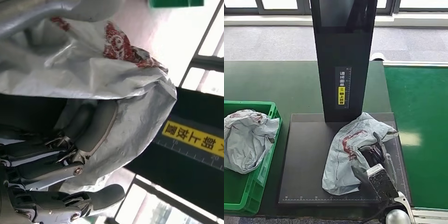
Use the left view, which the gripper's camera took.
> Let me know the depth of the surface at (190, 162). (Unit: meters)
0.31 meters.
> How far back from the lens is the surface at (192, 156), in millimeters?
307 millimeters.
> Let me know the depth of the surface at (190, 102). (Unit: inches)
13 inches.
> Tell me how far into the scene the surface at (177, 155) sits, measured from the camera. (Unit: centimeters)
31 centimeters.
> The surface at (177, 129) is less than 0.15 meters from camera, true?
No.
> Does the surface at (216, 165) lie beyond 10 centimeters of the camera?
Yes.
